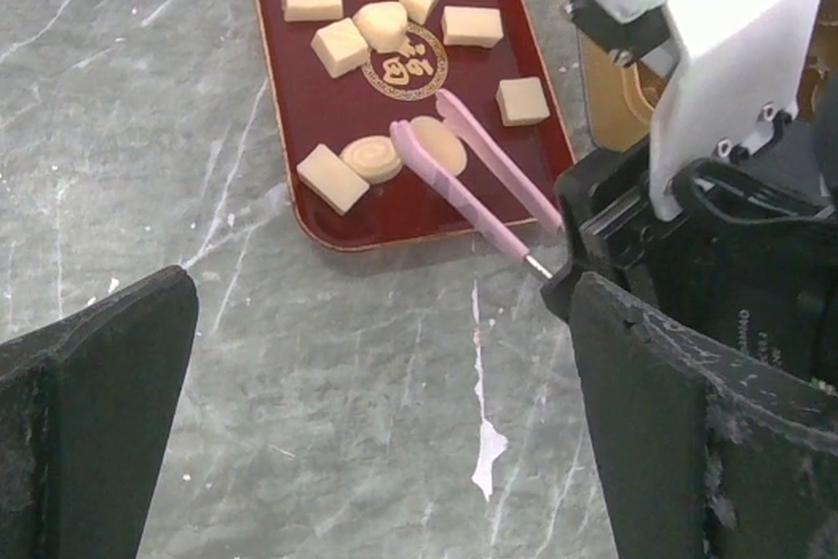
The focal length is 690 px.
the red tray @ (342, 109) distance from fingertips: 270 mm
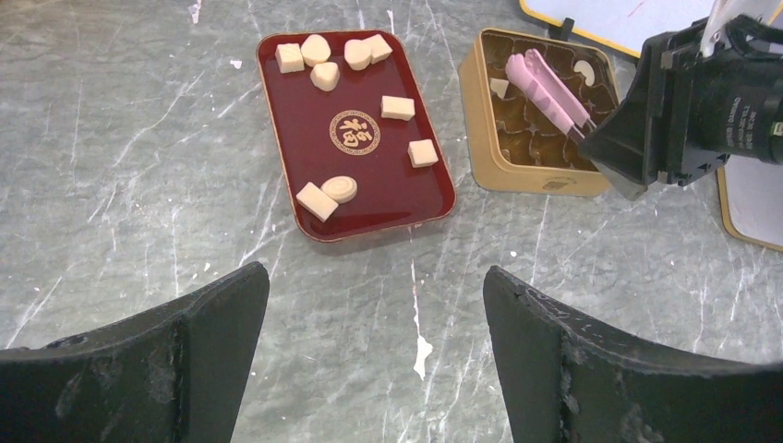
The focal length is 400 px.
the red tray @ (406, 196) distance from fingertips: 279 mm
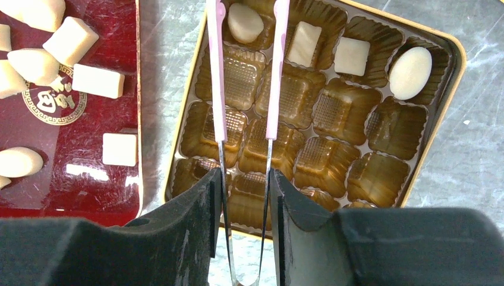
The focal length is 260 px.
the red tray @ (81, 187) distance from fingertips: 187 mm
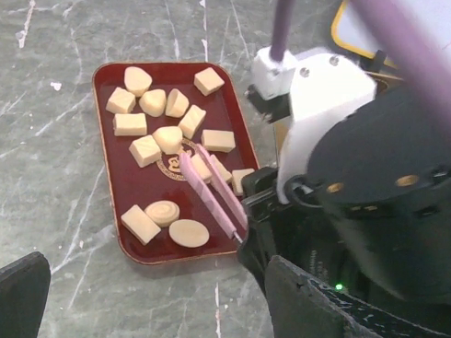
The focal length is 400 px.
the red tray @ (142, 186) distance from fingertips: 276 mm
